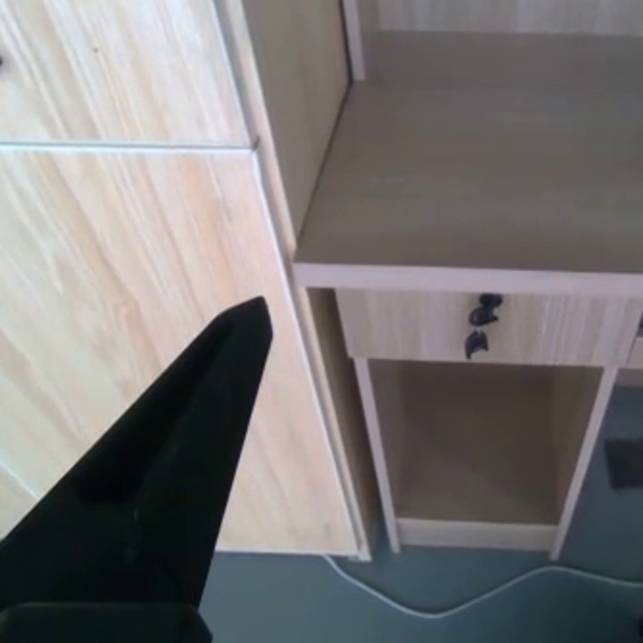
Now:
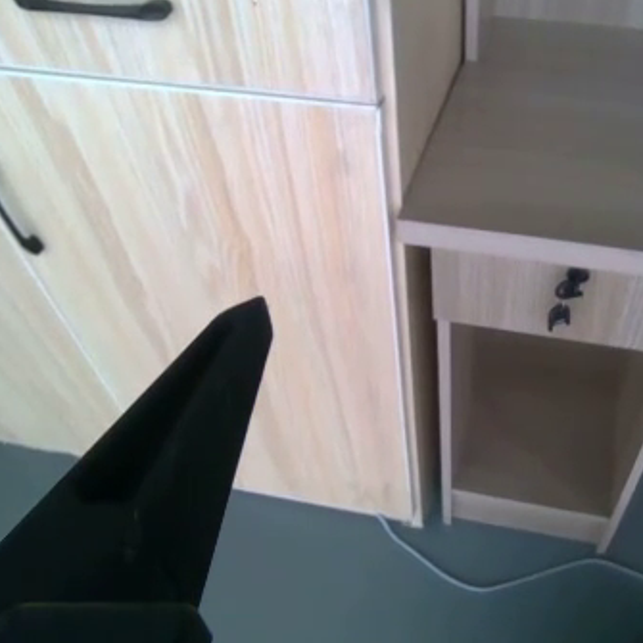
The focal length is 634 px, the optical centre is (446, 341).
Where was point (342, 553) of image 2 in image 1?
[290, 599]
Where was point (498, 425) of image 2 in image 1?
[436, 444]
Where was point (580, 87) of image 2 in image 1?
[475, 99]
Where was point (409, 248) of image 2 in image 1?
[311, 291]
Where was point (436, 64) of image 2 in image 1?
[319, 91]
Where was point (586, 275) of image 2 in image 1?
[499, 299]
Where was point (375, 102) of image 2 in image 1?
[249, 145]
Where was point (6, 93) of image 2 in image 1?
out of view
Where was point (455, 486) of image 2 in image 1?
[399, 515]
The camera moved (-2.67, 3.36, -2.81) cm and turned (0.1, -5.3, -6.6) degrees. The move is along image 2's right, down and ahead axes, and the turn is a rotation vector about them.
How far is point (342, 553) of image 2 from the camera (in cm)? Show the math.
Same point in image 1: (290, 599)
Lens distortion: small
With the camera's turn undone = (290, 599) rotated by (-0.1, 5.3, 6.6) degrees = (323, 579)
Disparity in y = 579 - 553 = 26 px
Pixels from centre = 579 - 341 = 238 px
Depth = (focal length * move down - pixels from centre * move ahead) / disparity = (634 * 3.36 - 238 * (-2.81)) / 26 = (2130.24 - (-668.78)) / 26 = 2799.02 / 26 = 107.7 cm
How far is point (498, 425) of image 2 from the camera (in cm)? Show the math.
Same point in image 1: (436, 444)
Lens distortion: small
With the camera's turn undone = (436, 444) rotated by (-0.1, 5.3, 6.6) degrees = (483, 447)
Disparity in y = 447 - 425 = 22 px
Pixels from centre = 447 - 341 = 106 px
Depth = (focal length * move down - pixels from centre * move ahead) / disparity = (634 * 3.36 - 106 * (-2.81)) / 22 = (2130.24 - (-297.86)) / 22 = 2428.1 / 22 = 110.4 cm
